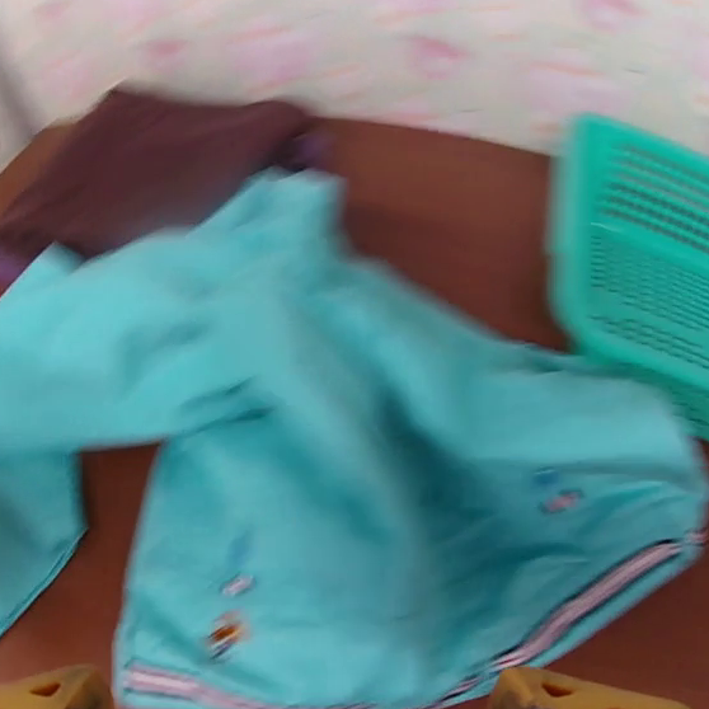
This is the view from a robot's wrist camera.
Q1. how far the teal cloth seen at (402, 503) from gripper fingers
I need it in millimetres. No need to be exact. Digits only.
A1. 194

